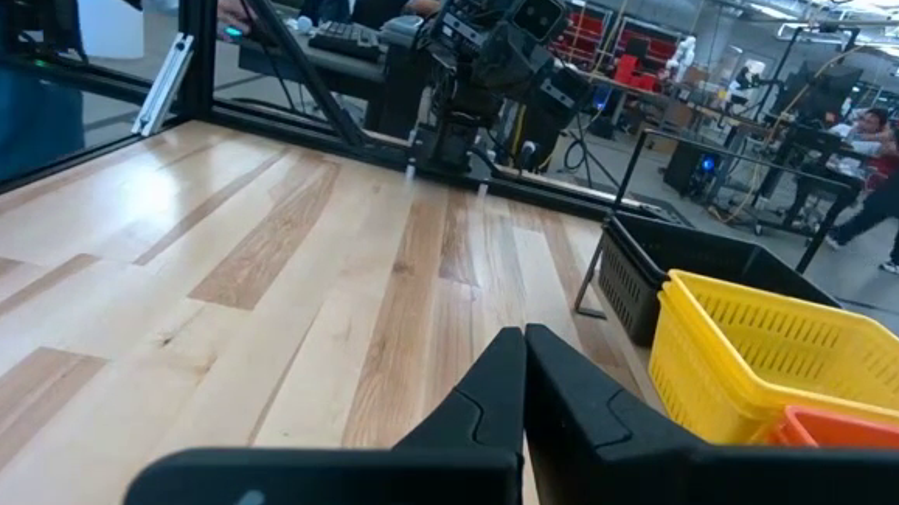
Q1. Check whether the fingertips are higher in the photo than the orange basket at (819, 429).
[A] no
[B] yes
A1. B

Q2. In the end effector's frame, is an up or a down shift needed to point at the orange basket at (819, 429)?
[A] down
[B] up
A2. A

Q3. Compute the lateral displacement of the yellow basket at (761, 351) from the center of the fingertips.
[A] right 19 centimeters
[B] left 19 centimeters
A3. A

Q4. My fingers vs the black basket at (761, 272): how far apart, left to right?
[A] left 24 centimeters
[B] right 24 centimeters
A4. B

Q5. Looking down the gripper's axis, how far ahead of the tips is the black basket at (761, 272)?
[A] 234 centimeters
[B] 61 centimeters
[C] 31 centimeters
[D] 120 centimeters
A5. C

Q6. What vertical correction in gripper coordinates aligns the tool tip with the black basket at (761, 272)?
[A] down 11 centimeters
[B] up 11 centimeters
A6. A

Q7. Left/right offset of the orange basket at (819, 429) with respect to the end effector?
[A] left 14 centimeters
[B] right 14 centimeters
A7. B

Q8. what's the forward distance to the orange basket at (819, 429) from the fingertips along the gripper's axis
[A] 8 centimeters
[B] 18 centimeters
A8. A

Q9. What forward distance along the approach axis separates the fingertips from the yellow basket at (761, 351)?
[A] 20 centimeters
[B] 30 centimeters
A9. A

